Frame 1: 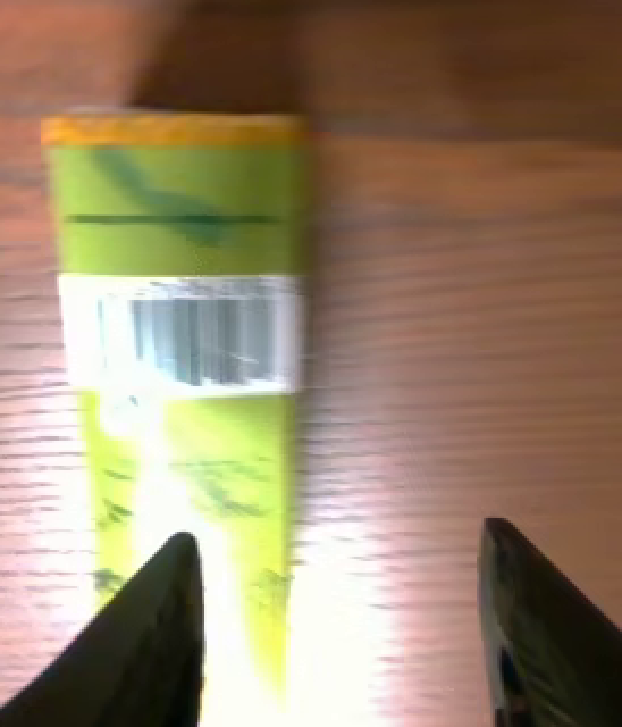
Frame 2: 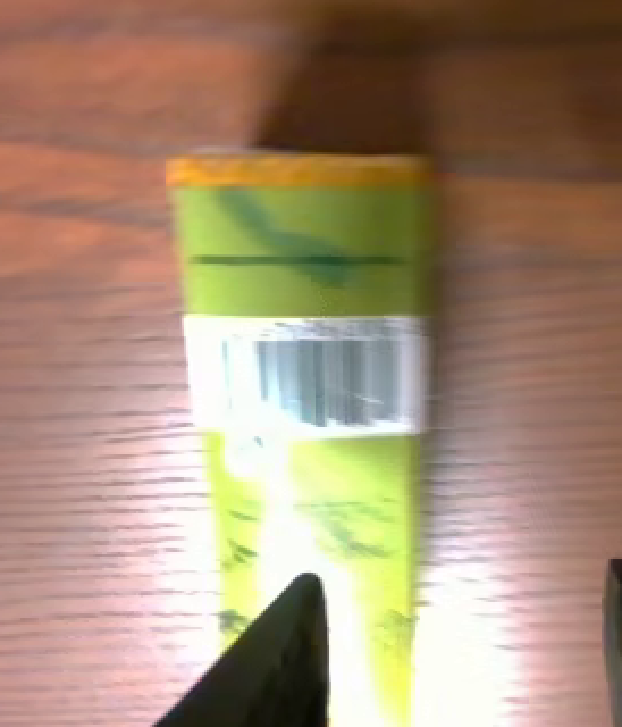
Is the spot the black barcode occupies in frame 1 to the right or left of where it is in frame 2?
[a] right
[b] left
b
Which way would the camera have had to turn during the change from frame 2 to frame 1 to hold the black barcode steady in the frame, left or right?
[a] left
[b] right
a
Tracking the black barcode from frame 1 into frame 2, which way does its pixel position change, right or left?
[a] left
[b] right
b
